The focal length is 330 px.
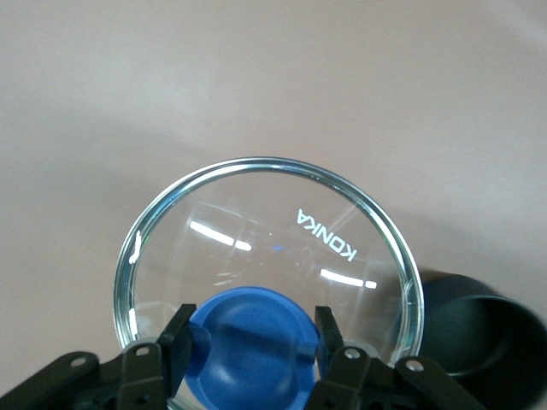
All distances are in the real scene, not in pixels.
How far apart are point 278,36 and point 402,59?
0.164 m

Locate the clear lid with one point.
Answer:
(273, 274)

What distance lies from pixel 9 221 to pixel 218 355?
535 millimetres

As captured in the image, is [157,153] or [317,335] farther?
[157,153]

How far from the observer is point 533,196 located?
43.0cm

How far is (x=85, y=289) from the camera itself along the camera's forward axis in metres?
0.514

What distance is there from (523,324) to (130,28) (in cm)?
63.9

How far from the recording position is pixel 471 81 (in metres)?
0.418

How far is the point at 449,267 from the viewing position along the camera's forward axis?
0.454m

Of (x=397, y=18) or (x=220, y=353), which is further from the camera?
(x=397, y=18)

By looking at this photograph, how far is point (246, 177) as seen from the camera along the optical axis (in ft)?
1.365

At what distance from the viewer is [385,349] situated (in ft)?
0.629

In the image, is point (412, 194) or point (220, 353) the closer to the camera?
point (220, 353)

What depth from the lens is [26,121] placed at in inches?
18.98

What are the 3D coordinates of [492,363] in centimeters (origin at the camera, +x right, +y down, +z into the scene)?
(29.4, 21.0, 44.6)

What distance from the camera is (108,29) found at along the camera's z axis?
0.451m

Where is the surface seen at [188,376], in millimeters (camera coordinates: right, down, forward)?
(-38, 73, 143)

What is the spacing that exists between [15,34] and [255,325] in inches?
22.23
